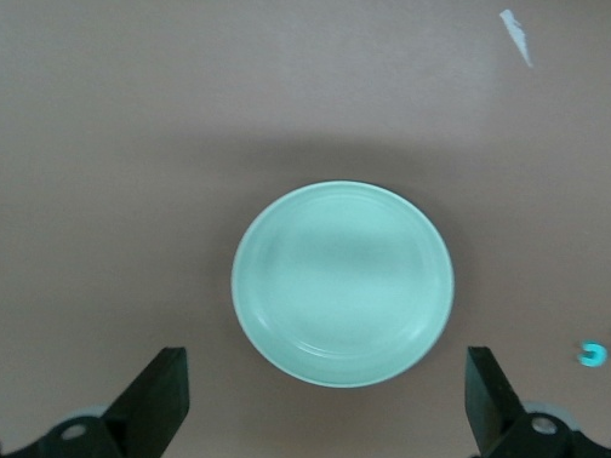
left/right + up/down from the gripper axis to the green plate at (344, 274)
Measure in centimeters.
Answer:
0.2 centimeters left, then 5.1 centimeters down
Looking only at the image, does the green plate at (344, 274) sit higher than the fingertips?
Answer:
yes
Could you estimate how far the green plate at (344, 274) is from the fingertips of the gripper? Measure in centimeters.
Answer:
about 28.0 centimeters
